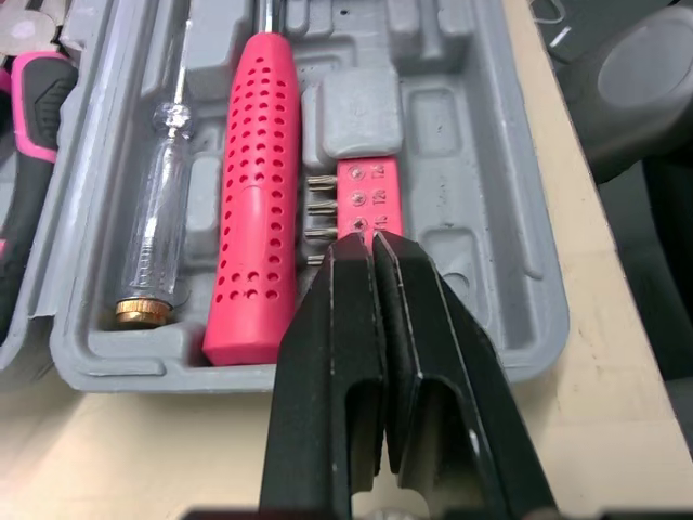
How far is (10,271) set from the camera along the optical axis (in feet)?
0.360

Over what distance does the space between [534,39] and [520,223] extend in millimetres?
85

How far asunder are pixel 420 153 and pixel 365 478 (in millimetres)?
94

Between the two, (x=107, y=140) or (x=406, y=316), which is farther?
(x=107, y=140)

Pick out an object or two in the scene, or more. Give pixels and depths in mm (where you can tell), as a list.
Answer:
- pink bit holder (360, 200): 111 mm
- clear-handled tester screwdriver (160, 216)

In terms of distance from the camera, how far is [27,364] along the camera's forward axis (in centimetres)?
10.9

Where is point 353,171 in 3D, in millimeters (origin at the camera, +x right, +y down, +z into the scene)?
(2, -24, 115)

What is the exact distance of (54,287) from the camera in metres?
0.105

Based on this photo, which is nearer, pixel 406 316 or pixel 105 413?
pixel 406 316

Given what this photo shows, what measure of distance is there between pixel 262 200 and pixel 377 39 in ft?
0.252

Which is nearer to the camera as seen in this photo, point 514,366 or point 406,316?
point 406,316

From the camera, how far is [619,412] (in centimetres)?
10.5

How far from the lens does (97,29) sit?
0.139 meters

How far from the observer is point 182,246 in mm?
121

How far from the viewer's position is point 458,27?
0.129 metres

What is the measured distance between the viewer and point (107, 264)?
0.109 meters

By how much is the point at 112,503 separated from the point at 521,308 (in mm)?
121

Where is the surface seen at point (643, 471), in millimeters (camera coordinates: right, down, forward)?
(71, 51, 100)
